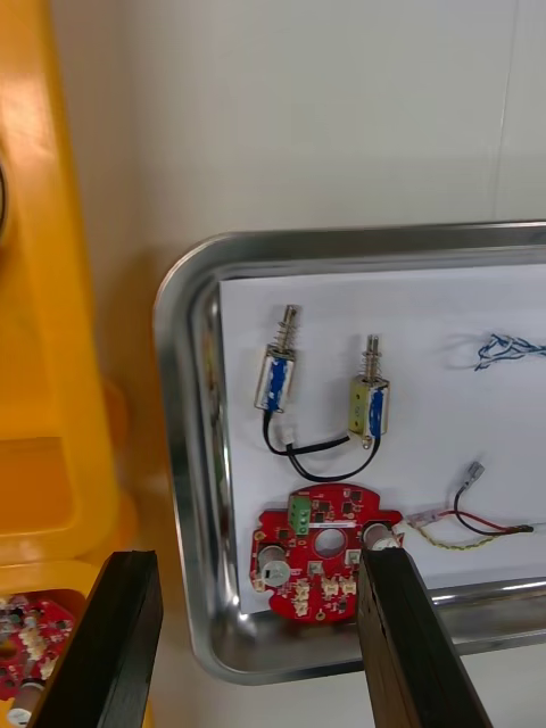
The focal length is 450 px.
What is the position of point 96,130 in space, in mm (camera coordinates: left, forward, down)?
(70, 188, -94)

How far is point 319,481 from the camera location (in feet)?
0.830

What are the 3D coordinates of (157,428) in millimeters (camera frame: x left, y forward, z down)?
(55, 233, 39)

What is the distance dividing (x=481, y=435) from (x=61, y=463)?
0.744 ft

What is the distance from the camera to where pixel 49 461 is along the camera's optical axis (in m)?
0.213

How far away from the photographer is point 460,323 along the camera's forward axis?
23.4cm

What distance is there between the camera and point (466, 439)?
0.843 ft

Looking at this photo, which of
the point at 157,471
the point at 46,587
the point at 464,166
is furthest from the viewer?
the point at 157,471

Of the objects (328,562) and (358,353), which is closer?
(358,353)

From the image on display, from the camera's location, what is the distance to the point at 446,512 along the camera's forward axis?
0.893 feet

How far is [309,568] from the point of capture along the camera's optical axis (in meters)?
0.261

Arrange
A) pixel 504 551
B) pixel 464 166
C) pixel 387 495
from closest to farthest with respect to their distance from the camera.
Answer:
pixel 464 166
pixel 387 495
pixel 504 551

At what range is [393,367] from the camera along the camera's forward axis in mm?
237

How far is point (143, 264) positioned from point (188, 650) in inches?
9.66

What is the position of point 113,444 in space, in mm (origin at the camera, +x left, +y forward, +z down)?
(54, 161, 33)

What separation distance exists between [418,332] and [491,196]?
0.075m

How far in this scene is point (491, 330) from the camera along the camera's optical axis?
0.237 metres

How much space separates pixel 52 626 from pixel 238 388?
0.171 m

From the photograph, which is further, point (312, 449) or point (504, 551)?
point (504, 551)

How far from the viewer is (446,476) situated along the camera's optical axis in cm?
26.3

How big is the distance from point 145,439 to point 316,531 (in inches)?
4.42

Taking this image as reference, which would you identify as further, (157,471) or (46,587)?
(157,471)

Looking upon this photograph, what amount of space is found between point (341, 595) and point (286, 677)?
0.058 m
